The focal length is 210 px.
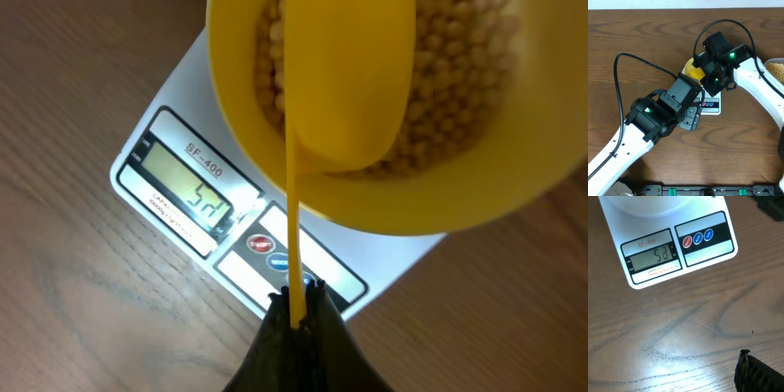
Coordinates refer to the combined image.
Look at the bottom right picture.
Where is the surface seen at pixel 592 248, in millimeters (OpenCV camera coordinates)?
(-129, -63, 273)

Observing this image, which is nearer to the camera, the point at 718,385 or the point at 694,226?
the point at 694,226

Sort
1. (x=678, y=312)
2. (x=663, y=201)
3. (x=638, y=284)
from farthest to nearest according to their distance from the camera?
(x=678, y=312), (x=638, y=284), (x=663, y=201)

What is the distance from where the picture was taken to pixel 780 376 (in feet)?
0.247

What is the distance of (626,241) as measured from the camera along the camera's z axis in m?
0.258

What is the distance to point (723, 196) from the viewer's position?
0.274m

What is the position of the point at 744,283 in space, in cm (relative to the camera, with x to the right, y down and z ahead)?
(8.0, -1.5, 30.3)

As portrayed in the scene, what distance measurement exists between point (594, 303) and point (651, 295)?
8.0 cm

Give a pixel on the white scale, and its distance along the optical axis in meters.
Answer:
(671, 249), 0.269 meters

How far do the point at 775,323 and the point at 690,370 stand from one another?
137 mm

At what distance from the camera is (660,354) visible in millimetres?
290

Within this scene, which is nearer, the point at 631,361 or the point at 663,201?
the point at 663,201

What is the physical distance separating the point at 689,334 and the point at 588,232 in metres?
0.198

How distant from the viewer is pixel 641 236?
260mm

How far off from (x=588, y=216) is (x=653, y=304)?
0.491 ft

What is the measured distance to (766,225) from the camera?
30.5 cm

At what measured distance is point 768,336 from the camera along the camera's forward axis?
310 millimetres

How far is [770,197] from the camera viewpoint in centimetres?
11.7
